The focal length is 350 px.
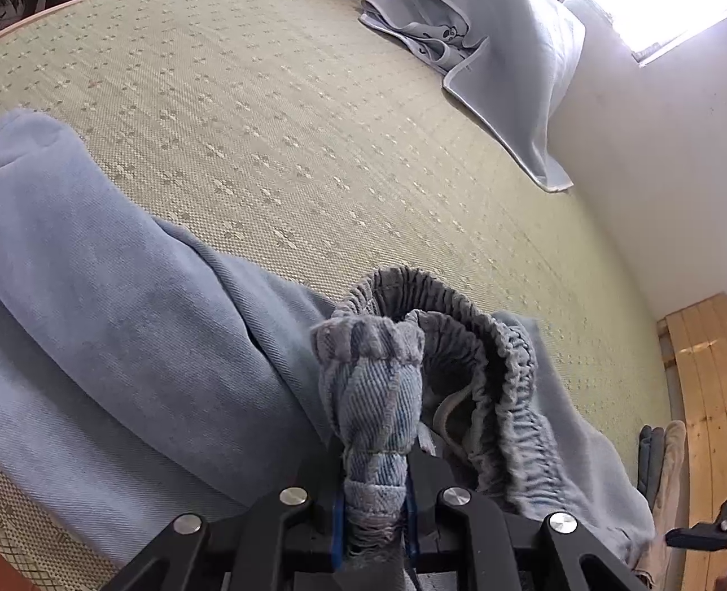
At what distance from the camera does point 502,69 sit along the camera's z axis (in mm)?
723

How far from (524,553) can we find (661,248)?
4.915ft

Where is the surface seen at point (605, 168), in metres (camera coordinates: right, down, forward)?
(0.880, -0.498, 1.001)

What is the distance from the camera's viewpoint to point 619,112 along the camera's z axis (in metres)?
0.87

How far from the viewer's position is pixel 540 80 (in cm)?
67.4

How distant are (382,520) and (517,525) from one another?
0.104 ft

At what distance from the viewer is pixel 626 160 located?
0.94 m

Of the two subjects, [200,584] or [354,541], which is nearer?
[200,584]

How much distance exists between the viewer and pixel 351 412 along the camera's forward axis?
0.248ft

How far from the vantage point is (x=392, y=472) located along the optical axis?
73 millimetres

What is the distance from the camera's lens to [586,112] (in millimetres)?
938

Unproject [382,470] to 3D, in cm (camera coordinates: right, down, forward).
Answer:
(0.4, 3.9, 7.2)

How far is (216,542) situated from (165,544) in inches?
0.46

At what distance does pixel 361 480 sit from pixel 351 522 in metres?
0.01

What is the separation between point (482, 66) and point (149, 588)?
3.307ft

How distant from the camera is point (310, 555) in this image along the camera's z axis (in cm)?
5.5

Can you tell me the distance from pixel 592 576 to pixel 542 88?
37.36 inches

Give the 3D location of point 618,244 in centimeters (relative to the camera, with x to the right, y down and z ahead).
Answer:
(99.9, -23.4, 110.5)

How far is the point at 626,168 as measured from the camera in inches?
37.56
